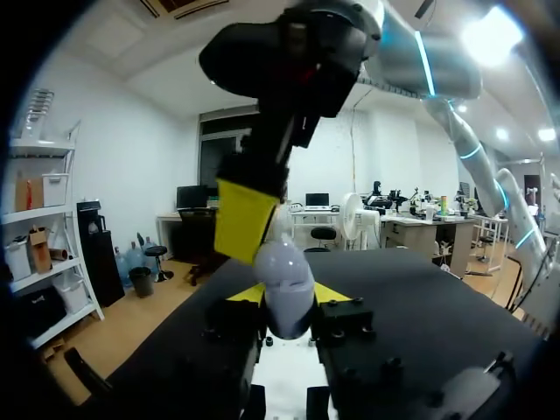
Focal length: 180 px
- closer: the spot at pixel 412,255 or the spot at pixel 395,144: The spot at pixel 412,255
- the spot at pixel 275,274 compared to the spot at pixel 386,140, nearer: The spot at pixel 275,274
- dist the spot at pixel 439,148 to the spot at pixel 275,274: 3.73 meters
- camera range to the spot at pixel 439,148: 2.32 meters
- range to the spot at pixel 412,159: 2.40 meters
